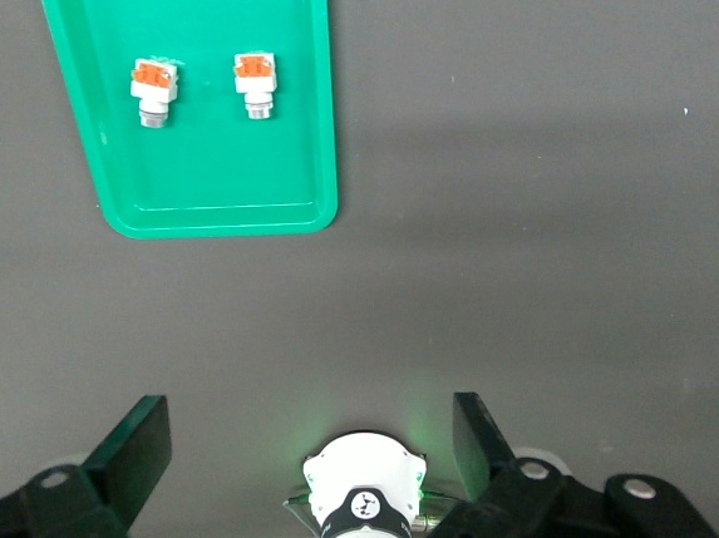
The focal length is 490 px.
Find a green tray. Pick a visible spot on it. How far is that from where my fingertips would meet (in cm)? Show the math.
Where the fingertips would meet: pixel (313, 426), depth ≈ 16.4 cm
Green tray: pixel (193, 1), depth ≈ 47.2 cm
Forward = object depth − fingertip depth = 47.2 − 16.4 = 30.8 cm
Right of the fingertips ≈ -13.6 cm
Down from the fingertips ≈ -29.8 cm
Distance = √(forward² + right² + down²) = √(30.8² + (-13.6)² + (-29.8)²) = 45.0 cm
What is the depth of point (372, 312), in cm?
63.0
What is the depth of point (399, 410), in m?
0.704
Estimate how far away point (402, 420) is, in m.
0.712
